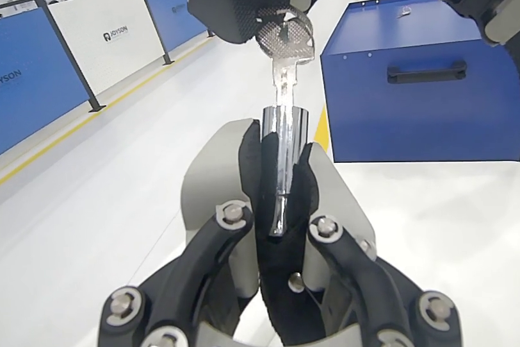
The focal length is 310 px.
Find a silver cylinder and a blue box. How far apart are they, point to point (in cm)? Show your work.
Silver cylinder: pixel (287, 122), depth ~ 11.8 cm
Blue box: pixel (413, 83), depth ~ 61.0 cm
Offset in the image plane ~ 29.1 cm
Depth offset = 61.0 - 11.8 = 49.2 cm
Distance = sqrt(offset in the image plane**2 + depth offset**2) = sqrt(29.1**2 + 49.2**2) = 57.2 cm
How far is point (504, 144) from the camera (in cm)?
63.4
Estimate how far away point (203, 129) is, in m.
2.307
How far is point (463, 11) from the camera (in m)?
0.137
